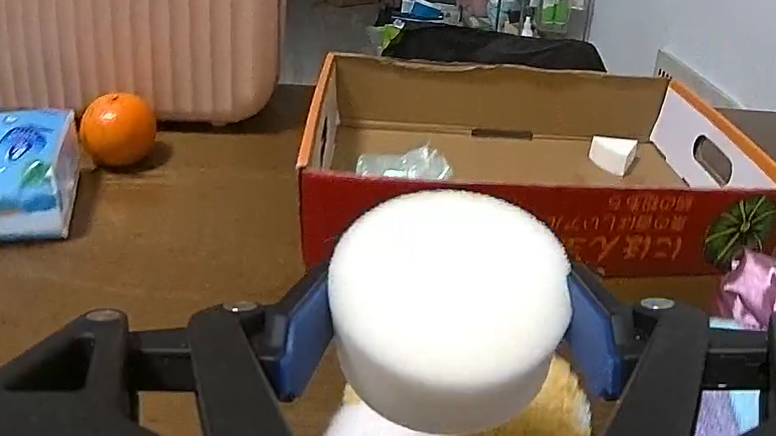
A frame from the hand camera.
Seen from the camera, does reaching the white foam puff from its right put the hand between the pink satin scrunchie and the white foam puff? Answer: yes
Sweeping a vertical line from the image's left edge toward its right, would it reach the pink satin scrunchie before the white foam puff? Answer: no
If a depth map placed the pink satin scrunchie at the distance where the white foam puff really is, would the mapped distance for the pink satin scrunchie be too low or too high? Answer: too low
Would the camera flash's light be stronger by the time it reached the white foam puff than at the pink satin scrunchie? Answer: yes
